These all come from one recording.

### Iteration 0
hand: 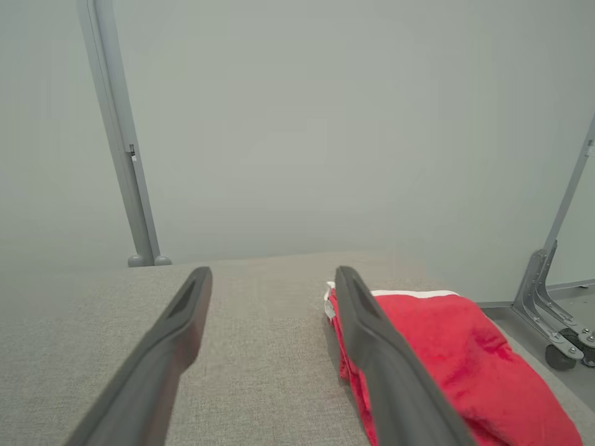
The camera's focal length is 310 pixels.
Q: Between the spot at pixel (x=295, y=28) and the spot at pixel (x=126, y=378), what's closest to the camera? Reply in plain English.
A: The spot at pixel (x=126, y=378) is closer to the camera.
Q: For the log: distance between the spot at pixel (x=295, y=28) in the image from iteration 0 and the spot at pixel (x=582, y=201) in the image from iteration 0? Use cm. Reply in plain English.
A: About 75.9 cm, straight-line.
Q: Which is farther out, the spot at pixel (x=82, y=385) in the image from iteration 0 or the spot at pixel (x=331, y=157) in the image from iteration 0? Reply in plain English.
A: The spot at pixel (x=331, y=157) in the image from iteration 0, it's more distant.

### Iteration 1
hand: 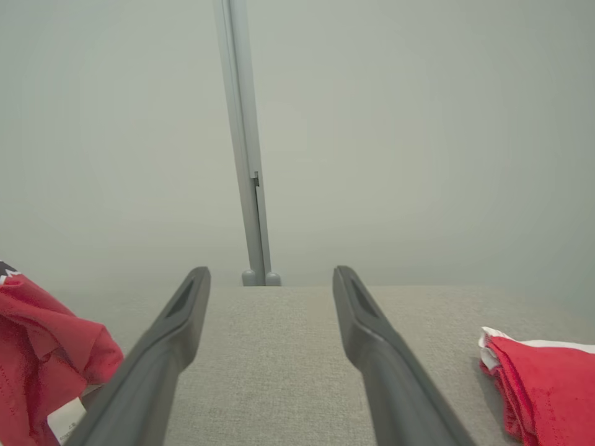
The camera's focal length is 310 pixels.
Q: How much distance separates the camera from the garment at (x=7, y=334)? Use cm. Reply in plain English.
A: The depth is 16.6 cm.
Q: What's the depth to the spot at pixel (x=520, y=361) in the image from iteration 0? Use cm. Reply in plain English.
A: I'd estimate 25.5 cm.

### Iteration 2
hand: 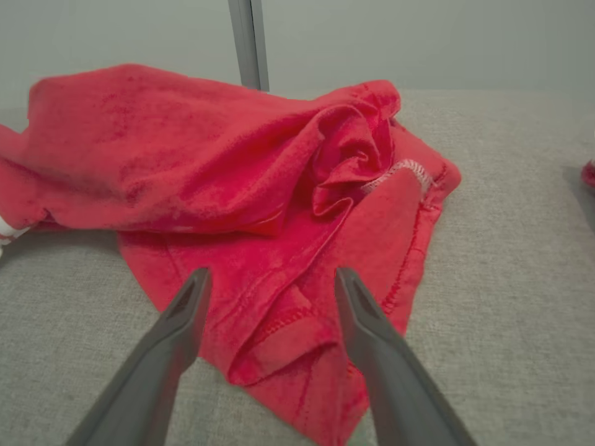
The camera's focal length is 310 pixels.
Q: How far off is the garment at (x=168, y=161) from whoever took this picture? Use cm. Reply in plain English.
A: Depth: 12.8 cm.
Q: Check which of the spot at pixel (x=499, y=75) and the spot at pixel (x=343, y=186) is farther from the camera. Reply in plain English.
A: The farther one is the spot at pixel (x=499, y=75).
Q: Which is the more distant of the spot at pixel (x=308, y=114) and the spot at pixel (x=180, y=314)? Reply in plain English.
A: It's the spot at pixel (x=308, y=114).
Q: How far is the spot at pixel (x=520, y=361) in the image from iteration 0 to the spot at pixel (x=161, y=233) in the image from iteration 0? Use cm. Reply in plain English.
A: Straight line: 67.6 cm.
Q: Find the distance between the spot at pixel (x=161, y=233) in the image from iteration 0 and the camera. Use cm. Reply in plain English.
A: Roughly 69.8 cm from the viewpoint.
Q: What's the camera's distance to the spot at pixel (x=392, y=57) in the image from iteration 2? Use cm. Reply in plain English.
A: Somewhere near 56.9 cm.
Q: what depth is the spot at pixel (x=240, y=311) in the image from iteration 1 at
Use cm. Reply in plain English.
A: The spot at pixel (x=240, y=311) in the image from iteration 1 sits about 41.7 cm away.
